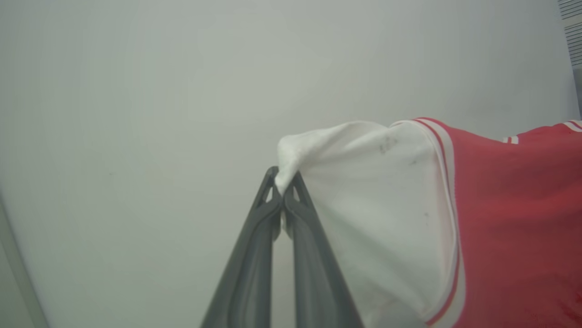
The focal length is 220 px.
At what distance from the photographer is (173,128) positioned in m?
0.489

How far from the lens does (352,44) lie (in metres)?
0.562

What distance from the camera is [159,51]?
0.477 meters

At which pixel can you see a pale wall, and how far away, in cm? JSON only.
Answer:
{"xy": [182, 90], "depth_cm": 49.0}

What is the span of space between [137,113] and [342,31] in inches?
20.28

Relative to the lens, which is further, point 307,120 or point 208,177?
point 307,120

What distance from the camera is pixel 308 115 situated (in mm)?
572

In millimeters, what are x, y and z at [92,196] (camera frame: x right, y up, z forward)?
(-412, -82, 447)

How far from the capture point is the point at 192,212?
18.95 inches

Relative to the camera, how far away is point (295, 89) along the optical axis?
21.36 inches

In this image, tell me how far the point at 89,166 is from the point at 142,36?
29.8 centimetres

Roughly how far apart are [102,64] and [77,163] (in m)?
0.215

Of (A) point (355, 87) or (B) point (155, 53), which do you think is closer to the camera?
(B) point (155, 53)

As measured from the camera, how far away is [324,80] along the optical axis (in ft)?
1.833

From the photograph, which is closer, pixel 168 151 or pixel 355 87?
pixel 168 151

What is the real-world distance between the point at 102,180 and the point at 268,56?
45.0 cm

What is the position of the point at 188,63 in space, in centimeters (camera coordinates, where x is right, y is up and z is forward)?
(-22.7, 20.6, 48.9)

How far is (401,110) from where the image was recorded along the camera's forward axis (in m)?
0.620
